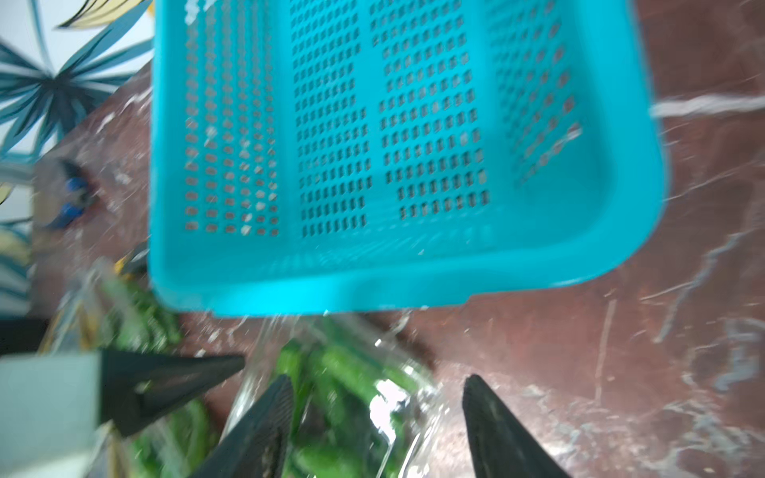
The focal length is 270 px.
1. Is the teal basket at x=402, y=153 within a radius of 29cm around the gripper fingertips? Return a boolean.
True
